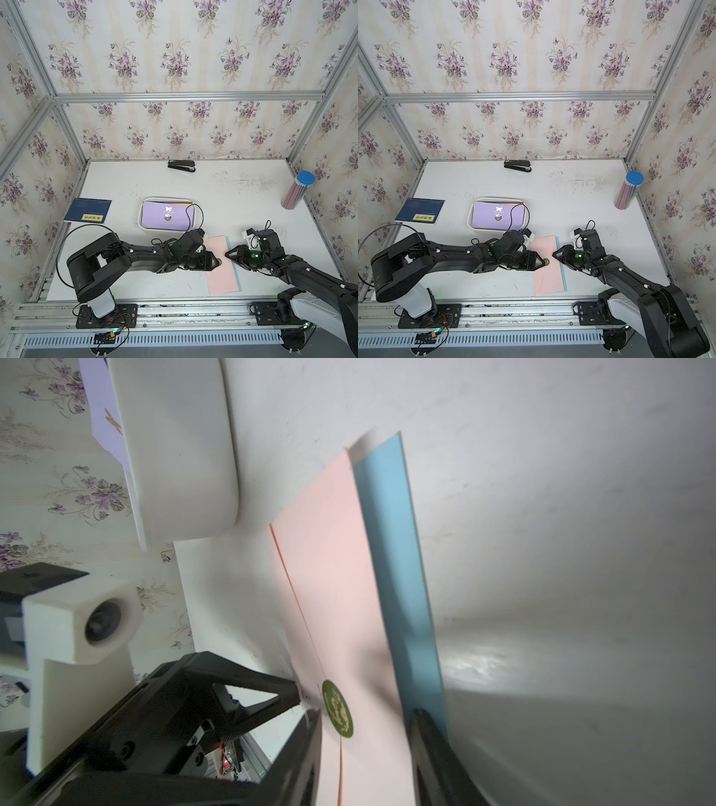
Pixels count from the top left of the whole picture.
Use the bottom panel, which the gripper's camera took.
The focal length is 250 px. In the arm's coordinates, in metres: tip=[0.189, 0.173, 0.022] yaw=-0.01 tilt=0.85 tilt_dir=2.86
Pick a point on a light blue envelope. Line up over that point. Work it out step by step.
Light blue envelope: at (399, 575)
Spot straight below the gripper: (392, 700)
Offset right in the picture ≈ 0.000 m
Offset up in the picture ≈ 0.051 m
Picture right, in the arm's axes = (cos(yaw), sin(yaw)) = (cos(-0.01), sin(-0.01)) = (1.000, -0.010)
Picture up, in the arm's axes = (-sin(yaw), cos(yaw)) = (0.010, 1.000)
Move = offset right · picture right + offset up · picture up = 0.000 · (1.000, -0.010) + 0.051 · (0.010, 1.000) = (0.001, 0.051) m
New position = tip + move = (0.189, 0.173) + (0.001, 0.051) = (0.190, 0.224) m
Distance to move = √(0.001² + 0.051²) = 0.051 m
Lined up before moving (within 0.02 m)? 0.051 ≥ 0.02, so no
